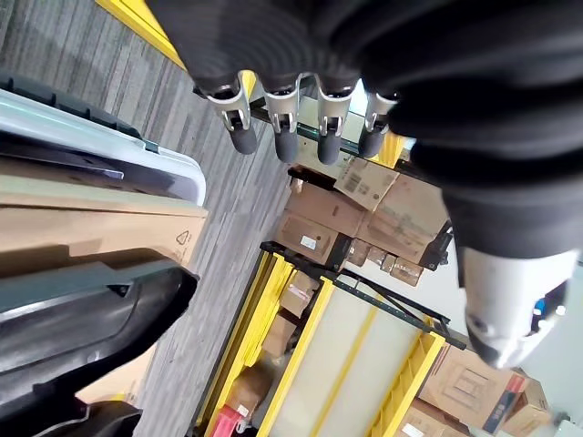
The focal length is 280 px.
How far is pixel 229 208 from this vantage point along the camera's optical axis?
1.291m

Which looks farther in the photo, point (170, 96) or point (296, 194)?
point (296, 194)

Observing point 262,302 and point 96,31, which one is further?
point 262,302

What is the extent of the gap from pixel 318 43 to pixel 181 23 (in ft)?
0.108

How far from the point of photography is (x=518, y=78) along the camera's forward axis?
0.204 feet

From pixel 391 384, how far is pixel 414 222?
1271mm

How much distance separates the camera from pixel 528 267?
3.09 inches

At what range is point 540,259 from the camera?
8.1 centimetres

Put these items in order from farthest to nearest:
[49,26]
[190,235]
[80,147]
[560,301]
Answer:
[49,26] → [190,235] → [80,147] → [560,301]

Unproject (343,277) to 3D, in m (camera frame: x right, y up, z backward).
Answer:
(0.316, -0.301, -1.915)

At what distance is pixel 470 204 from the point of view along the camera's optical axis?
7.1 centimetres

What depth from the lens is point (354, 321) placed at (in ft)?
6.576

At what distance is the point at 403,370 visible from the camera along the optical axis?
1921 mm

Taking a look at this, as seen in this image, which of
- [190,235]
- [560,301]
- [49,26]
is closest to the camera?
[560,301]

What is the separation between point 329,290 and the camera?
1.723m

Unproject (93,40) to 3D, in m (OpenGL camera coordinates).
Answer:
(-0.456, 0.430, -0.628)

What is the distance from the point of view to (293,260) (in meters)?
1.687

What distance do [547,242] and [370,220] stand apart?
158.6 cm

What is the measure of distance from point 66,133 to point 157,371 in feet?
4.593

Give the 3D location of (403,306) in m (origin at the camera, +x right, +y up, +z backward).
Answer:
(0.710, -0.493, -1.891)

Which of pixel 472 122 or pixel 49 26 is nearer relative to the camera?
pixel 472 122

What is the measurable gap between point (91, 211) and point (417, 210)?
1.308 metres

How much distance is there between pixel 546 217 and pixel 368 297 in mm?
1623
